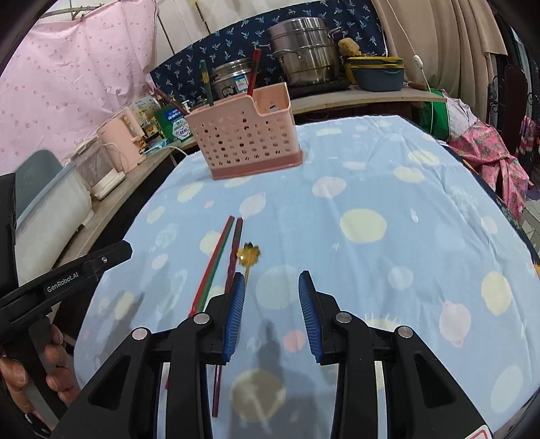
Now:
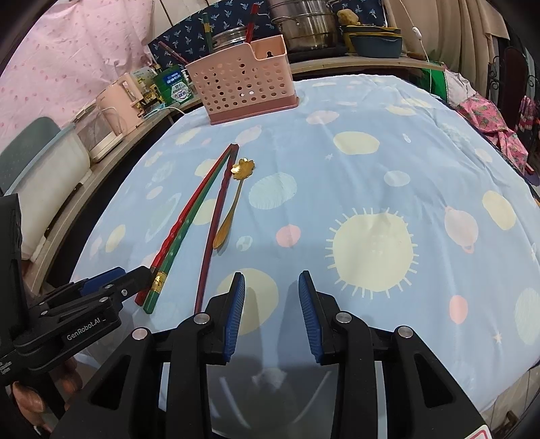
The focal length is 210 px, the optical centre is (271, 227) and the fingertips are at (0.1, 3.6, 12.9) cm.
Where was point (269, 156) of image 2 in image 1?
[275, 239]
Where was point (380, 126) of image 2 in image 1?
[388, 200]
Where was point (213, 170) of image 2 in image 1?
[218, 248]
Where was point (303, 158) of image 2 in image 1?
[309, 247]
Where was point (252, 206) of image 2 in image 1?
[260, 303]
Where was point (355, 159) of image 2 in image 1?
[361, 249]
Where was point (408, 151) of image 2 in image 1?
[415, 234]
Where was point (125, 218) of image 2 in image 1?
[130, 286]
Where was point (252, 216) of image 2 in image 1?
[260, 313]
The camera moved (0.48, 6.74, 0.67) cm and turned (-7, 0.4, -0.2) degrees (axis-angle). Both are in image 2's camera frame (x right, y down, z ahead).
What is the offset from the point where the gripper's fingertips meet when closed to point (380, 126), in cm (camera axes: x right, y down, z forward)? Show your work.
In image 1: (388, 200)
Lens distortion: too large to triangulate
Depth by eye ≈ 21.8 cm
Right of the camera ≈ 13.9 cm
Down from the camera ≈ -12.7 cm
From the fingertips = (right, down, depth) - fingertips = (13.9, -12.7, 21.8) - (0.1, 3.6, 12.9) = (13.8, -16.3, 8.9) cm
Would closing now pinch that exact spot? no
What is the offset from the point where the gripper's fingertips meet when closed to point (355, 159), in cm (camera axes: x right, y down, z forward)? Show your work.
In image 1: (361, 249)
Lens distortion: too large to triangulate
Depth by eye ≈ 19.1 cm
Right of the camera ≈ 8.4 cm
Down from the camera ≈ -6.8 cm
From the fingertips = (right, down, depth) - fingertips = (8.4, -6.8, 19.1) - (0.1, 3.6, 12.9) = (8.3, -10.4, 6.2) cm
Would closing now pinch that exact spot? no
